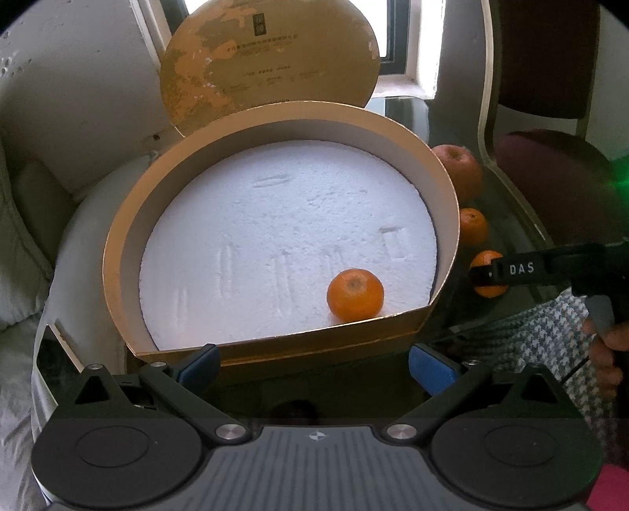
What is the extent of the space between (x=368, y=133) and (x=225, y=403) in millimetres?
359

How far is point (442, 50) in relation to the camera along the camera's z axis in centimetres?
41.9

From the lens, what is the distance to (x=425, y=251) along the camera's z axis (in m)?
0.287

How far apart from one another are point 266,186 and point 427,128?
1.102 ft

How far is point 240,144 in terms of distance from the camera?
38.2 centimetres

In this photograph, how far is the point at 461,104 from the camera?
471mm

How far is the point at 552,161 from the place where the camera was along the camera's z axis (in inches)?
14.41

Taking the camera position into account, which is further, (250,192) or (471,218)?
(250,192)

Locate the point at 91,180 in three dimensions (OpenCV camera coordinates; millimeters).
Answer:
(-517, -218, 489)

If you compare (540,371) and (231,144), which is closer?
(540,371)

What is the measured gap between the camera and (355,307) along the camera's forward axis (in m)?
0.234

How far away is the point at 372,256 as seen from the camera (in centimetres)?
29.1

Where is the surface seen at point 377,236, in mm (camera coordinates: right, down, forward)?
(61, -43, 303)

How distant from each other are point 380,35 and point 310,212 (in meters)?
0.513

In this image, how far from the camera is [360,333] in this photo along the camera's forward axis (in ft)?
0.671

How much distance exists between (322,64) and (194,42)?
0.221 metres

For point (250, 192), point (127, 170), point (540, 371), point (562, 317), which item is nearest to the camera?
point (540, 371)

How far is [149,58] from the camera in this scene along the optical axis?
13.16 inches

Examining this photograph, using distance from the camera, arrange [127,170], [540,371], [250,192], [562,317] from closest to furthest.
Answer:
[540,371], [562,317], [250,192], [127,170]

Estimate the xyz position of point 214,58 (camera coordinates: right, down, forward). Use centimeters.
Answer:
(-16.6, -34.8, 34.9)

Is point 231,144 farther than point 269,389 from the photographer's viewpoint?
Yes

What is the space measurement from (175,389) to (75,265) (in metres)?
0.422

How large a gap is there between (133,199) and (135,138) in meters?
0.274
